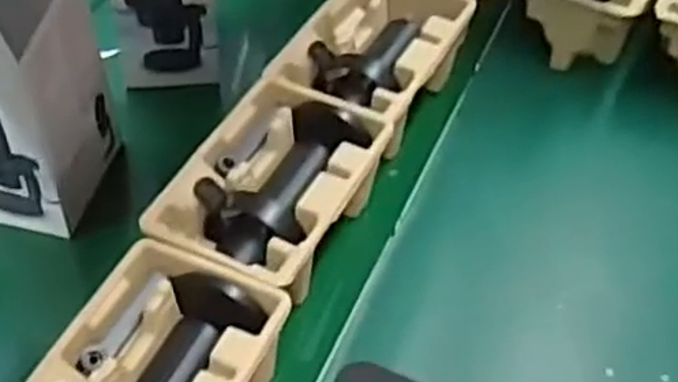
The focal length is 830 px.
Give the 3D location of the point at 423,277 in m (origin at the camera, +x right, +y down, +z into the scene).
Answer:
(0.084, 0.090, 0.864)

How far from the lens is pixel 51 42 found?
2.345 feet

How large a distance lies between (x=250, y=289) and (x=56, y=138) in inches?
9.49

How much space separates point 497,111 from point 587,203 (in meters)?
0.15

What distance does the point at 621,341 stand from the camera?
0.81m

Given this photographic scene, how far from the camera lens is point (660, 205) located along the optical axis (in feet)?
3.12

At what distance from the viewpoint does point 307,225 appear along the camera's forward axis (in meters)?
0.74

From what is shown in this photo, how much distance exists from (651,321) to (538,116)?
293 millimetres

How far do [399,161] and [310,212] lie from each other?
0.23 meters

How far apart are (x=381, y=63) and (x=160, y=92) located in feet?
0.93

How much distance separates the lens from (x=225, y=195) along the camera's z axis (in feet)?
2.50

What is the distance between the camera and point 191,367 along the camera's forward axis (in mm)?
638

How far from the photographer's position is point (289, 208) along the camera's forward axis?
29.41 inches

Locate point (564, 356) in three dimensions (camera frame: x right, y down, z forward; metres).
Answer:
(0.204, 0.153, 0.781)

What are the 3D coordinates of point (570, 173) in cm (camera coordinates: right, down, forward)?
(26.3, -1.8, 99.1)

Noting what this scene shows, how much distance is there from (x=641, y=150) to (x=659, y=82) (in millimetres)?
83

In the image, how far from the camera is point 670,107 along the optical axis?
1.03 metres

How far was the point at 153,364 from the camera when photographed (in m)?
0.65
